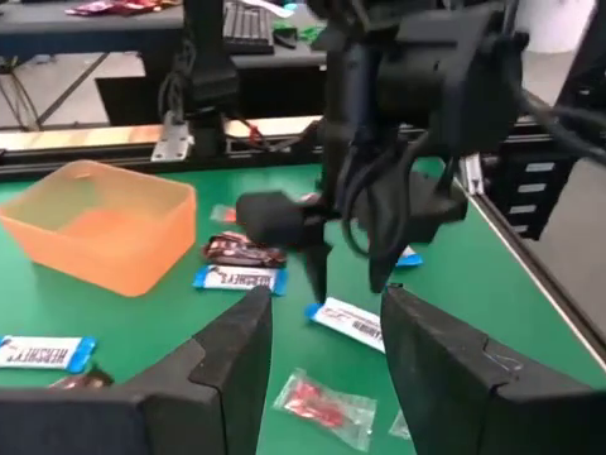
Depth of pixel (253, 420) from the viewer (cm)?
Approximately 8.0 centimeters.
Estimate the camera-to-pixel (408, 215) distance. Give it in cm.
Approximately 25.5 centimeters.
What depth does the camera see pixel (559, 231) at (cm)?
Approximately 178.5 centimeters.
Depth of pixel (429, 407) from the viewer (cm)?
Approximately 7.8 centimeters.
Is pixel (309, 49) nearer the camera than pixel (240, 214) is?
No.
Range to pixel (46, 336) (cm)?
Approximately 36.6 centimeters.
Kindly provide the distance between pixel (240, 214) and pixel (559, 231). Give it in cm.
Approximately 187.5 centimeters.
